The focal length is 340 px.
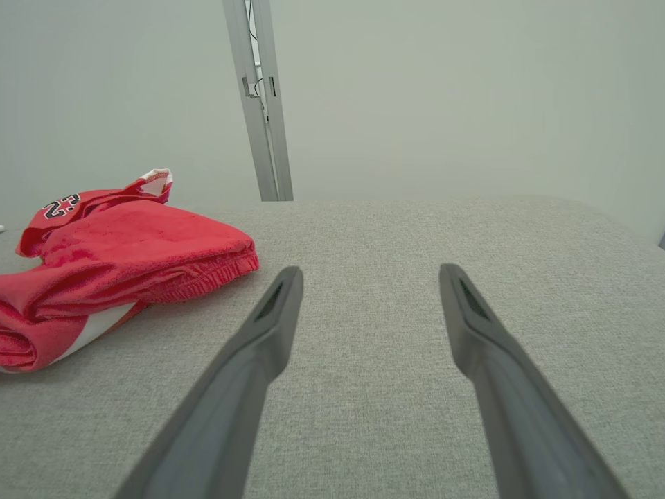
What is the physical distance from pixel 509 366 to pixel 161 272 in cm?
24.4

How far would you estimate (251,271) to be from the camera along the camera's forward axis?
325mm

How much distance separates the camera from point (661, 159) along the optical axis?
0.716m

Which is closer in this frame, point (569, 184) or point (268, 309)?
point (268, 309)

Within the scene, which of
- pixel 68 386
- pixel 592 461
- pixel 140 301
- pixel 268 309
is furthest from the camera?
pixel 140 301

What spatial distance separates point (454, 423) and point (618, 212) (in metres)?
0.888

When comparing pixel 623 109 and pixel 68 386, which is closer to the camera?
pixel 68 386

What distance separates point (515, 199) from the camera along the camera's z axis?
18.85 inches

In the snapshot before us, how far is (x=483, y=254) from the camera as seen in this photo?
338 millimetres

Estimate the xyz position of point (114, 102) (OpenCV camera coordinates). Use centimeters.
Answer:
(-44.4, -29.9, 71.9)

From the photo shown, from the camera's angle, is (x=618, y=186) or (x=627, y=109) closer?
(x=627, y=109)

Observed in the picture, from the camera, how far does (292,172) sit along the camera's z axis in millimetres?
780

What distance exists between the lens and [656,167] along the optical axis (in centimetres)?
72.6

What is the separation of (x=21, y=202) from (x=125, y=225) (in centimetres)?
79.5

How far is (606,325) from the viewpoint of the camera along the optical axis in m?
0.252

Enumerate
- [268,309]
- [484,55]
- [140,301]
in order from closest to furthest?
[268,309] → [140,301] → [484,55]

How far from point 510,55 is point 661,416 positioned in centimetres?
66.7

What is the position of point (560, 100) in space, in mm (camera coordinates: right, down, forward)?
(469, -307, 668)

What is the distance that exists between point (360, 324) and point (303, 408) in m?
0.076

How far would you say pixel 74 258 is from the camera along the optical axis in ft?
0.951

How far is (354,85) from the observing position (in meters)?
0.678

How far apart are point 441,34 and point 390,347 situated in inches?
24.69

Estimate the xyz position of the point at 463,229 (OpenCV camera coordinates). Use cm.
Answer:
(15.1, -2.2, 38.6)
